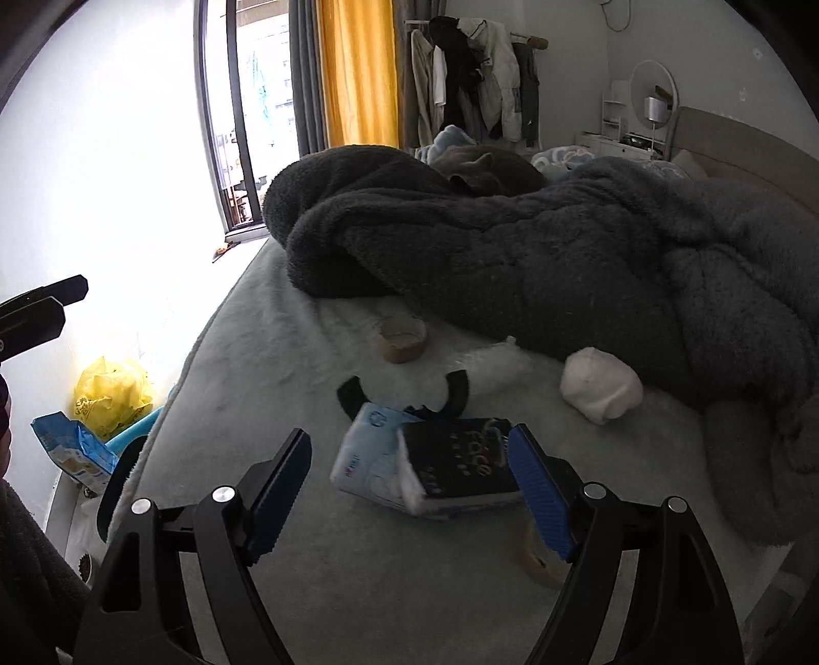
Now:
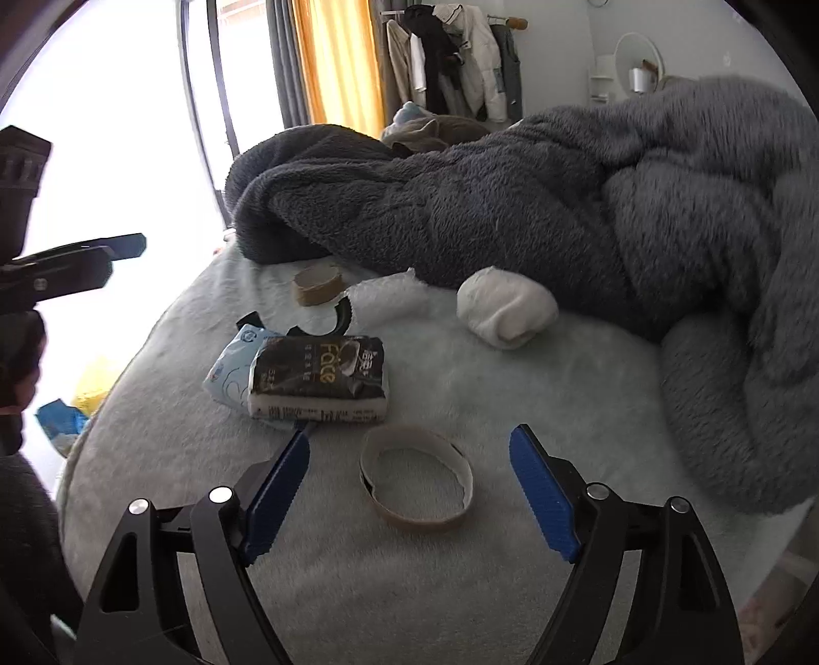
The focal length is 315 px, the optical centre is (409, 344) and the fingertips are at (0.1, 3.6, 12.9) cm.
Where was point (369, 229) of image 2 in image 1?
[462, 286]
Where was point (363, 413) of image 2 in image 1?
[516, 500]
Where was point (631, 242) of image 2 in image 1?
[699, 332]
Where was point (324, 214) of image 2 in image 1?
[410, 261]
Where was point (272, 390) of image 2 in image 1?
[440, 492]
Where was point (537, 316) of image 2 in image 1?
[634, 400]
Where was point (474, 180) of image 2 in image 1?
[560, 244]
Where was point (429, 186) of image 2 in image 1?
[515, 243]
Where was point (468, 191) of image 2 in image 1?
[556, 257]
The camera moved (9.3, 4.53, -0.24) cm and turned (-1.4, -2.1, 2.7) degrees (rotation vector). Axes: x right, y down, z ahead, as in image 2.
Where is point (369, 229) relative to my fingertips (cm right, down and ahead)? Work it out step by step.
In image 1: (462, 286)
Lens distortion: small
With the camera's turn undone = (462, 286) rotated by (1.4, 2.1, -2.7) degrees = (471, 275)
Parallax in x = 471 - 369 = 102 px
Pixels from centre = 471 - 409 = 62 px
Depth = (focal length * move right - pixels from centre * move ahead) / parallax = (315 * 9.3 - 62 * (-0.24)) / 102 = (2929.5 - (-14.88)) / 102 = 2944.38 / 102 = 28.9 cm
Right of the camera ≈ -3.8 cm
Down from the camera ≈ -11.1 cm
Offset = (right, down, depth) - fingertips = (-3.8, -11.1, 28.9) - (0.1, 3.6, 12.9) = (-3.9, -14.7, 16.0) cm
Between the fingers? no
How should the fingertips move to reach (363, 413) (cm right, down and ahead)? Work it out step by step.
In image 1: (516, 500)
Lens distortion: too large to triangulate
Estimated depth ≈ 15.4 cm
Right of the camera = (x - centre x) * depth / focal length = (363 - 409) * 15.4 / 315 = -2.2 cm
Down from the camera = (y - centre y) * depth / focal length = (413 - 344) * 15.4 / 315 = 3.4 cm
Offset = (right, down, depth) - fingertips = (-2.2, 3.4, 15.4) - (0.1, 3.6, 12.9) = (-2.3, -0.2, 2.5) cm
Between the fingers? no
